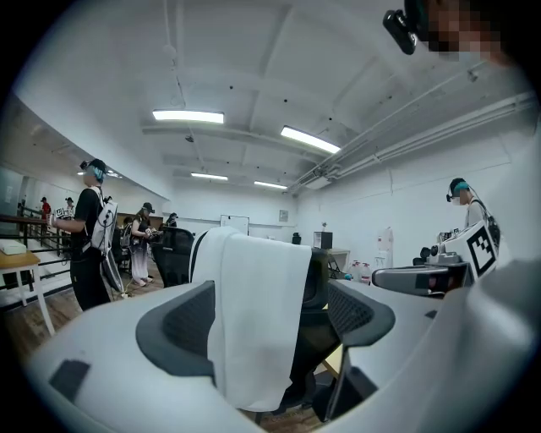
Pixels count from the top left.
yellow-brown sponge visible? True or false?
false
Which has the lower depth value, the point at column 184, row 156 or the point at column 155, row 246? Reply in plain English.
It's the point at column 155, row 246.
